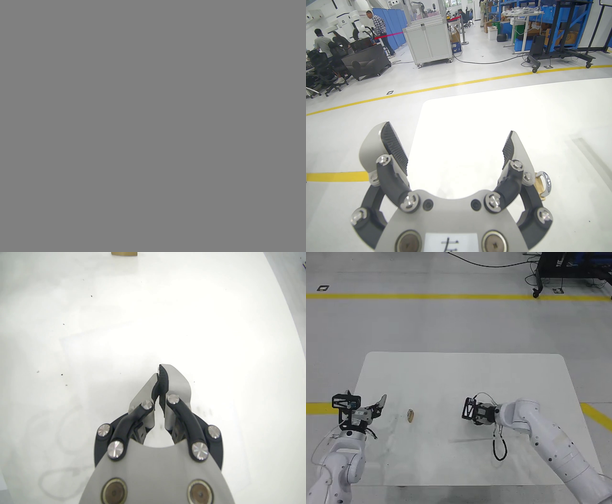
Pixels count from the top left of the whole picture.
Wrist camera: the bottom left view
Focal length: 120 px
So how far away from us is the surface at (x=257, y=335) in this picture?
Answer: about 20.6cm
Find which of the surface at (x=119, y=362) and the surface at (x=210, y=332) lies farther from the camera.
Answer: the surface at (x=210, y=332)
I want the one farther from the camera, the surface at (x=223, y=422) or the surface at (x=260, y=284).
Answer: the surface at (x=260, y=284)
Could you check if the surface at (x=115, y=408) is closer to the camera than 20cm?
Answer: yes
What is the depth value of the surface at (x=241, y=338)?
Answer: about 19.9cm
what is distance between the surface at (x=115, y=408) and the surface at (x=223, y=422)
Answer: about 16.1cm
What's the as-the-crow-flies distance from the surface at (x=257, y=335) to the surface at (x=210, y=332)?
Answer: about 9.9cm
